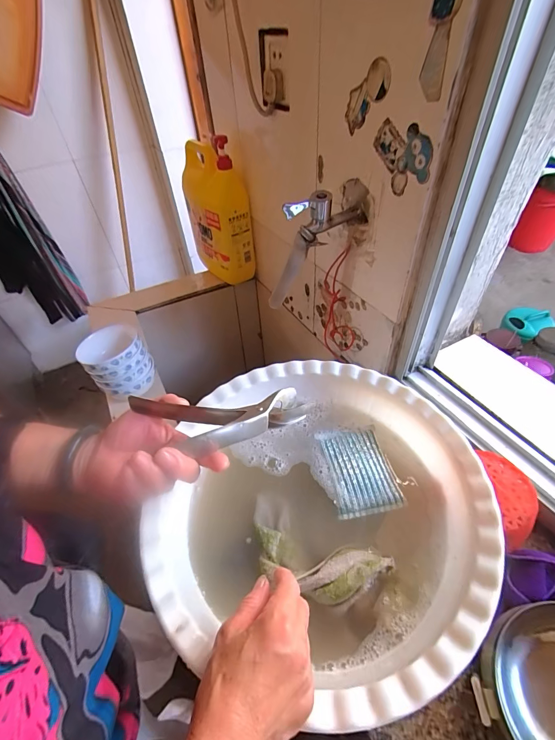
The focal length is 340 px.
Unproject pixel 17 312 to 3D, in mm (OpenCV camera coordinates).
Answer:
(-1148, -254, 1494)

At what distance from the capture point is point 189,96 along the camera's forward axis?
3.890ft

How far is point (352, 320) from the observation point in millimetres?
626

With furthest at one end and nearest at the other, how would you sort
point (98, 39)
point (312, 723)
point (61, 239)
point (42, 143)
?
1. point (61, 239)
2. point (42, 143)
3. point (98, 39)
4. point (312, 723)

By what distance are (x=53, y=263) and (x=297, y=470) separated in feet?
4.86

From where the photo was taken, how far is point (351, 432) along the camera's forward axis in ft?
1.63

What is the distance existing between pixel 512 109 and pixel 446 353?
1.382 ft

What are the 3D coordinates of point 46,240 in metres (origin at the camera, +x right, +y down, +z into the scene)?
(-0.952, -0.534, 1.396)

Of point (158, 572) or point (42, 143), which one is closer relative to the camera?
point (158, 572)

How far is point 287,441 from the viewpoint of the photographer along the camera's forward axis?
488 millimetres

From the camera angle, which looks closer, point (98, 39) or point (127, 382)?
point (127, 382)

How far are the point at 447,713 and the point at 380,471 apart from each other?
9.44 inches

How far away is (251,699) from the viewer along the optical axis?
0.739 feet

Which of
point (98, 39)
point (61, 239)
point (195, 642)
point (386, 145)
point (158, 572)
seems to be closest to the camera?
point (195, 642)

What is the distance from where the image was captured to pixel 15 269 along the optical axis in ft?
4.63

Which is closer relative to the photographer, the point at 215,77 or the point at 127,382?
the point at 127,382

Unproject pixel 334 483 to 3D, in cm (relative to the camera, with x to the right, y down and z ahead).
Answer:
(7.4, 14.7, 44.1)

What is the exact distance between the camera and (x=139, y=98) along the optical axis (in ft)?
3.92

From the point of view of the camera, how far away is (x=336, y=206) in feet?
1.76

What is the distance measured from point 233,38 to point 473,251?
53.4cm

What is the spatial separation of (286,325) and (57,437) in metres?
0.80

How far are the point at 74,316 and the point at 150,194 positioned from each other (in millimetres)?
666

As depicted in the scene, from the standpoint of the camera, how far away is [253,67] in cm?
54.5
